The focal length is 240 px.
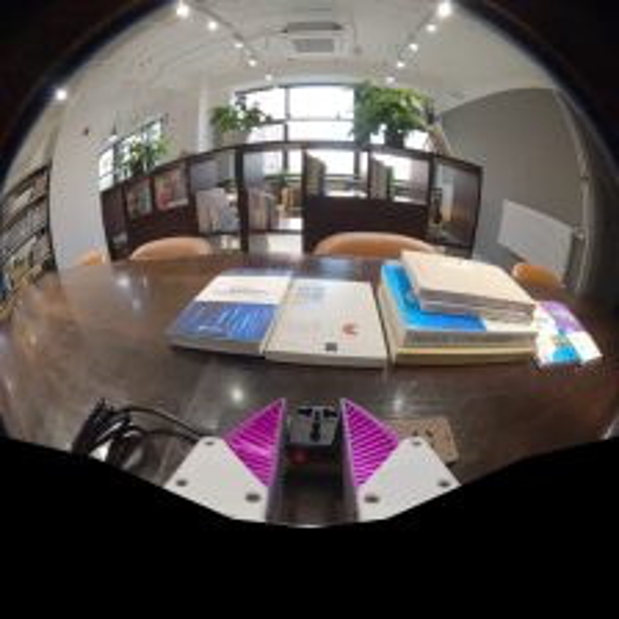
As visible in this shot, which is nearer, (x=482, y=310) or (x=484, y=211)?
(x=482, y=310)

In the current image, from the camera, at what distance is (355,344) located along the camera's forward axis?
0.31 m

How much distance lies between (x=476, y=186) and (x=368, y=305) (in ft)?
4.98

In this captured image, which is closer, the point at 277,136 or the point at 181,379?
the point at 181,379

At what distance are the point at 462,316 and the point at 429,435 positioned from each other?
200mm

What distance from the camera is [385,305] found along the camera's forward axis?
0.39 metres

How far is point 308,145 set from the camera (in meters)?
1.25

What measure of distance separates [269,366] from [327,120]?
20.532 ft

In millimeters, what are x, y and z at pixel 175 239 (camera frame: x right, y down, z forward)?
(-514, -267, 794)

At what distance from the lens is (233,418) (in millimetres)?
197

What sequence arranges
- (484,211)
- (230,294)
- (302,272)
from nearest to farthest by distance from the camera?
(230,294) → (302,272) → (484,211)

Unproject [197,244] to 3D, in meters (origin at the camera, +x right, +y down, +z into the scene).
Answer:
(-0.395, -0.225, 0.764)

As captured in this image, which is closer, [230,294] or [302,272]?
[230,294]

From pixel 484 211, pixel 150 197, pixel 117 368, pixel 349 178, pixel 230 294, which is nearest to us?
pixel 117 368

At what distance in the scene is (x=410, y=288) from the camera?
36.8cm

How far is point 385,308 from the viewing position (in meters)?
0.39

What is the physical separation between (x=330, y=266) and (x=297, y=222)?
1206mm

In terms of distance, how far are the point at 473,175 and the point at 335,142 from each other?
97.4 cm

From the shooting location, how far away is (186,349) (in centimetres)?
32.4

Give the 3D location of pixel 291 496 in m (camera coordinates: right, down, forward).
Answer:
(-0.016, 0.160, 0.159)

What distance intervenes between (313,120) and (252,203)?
16.361ft

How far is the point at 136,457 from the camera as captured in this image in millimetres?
164

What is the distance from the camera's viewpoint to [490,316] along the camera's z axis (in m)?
0.29
